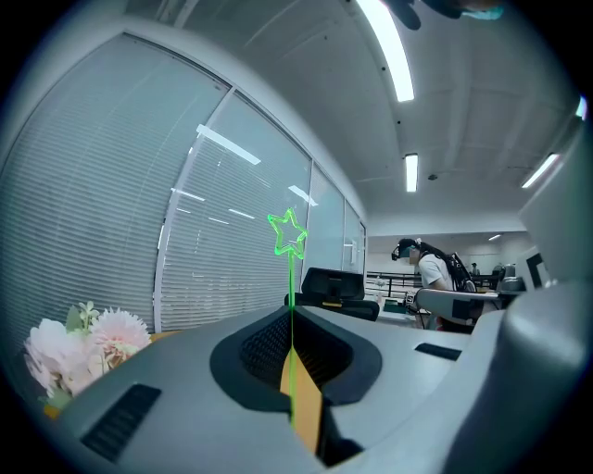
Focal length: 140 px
the spot at pixel x=309, y=118 distance to camera = 1.62 m.
the spot at pixel x=327, y=303 distance to camera = 0.66 m.
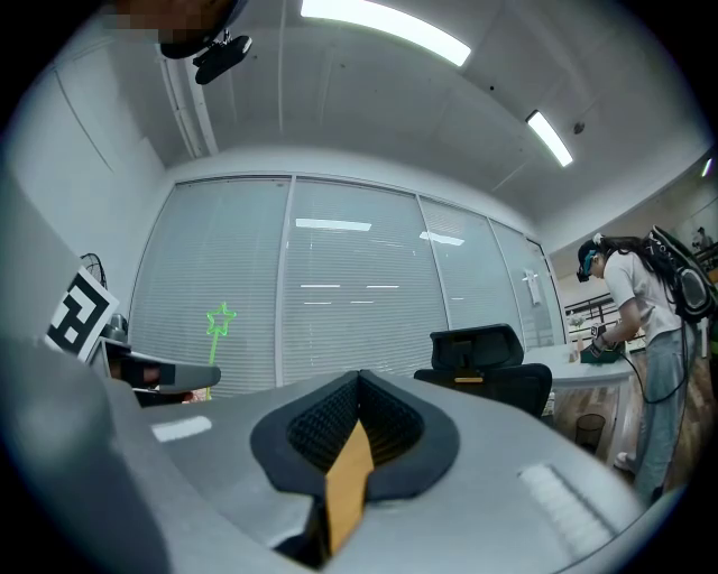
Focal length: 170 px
the spot at pixel x=305, y=320 distance to camera = 0.90 m.
the spot at pixel x=445, y=221 distance to camera = 1.49 m.
